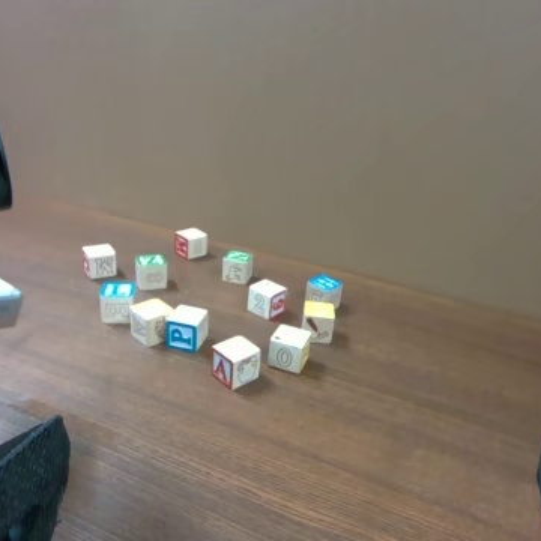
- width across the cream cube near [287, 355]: 1.4 inches
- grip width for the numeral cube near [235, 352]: 1.5 inches
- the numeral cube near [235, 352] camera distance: 15.8 inches
